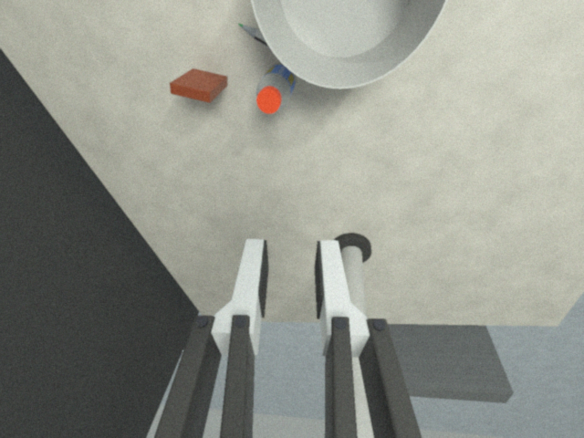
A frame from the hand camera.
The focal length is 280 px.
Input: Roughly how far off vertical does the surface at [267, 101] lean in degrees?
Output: 90
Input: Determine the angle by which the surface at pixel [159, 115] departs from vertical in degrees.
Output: 90
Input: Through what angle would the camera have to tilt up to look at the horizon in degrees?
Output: 48
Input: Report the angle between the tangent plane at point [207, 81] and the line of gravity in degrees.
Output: 0
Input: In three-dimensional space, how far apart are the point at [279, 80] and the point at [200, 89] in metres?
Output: 0.109
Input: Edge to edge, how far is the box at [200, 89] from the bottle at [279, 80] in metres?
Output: 0.061
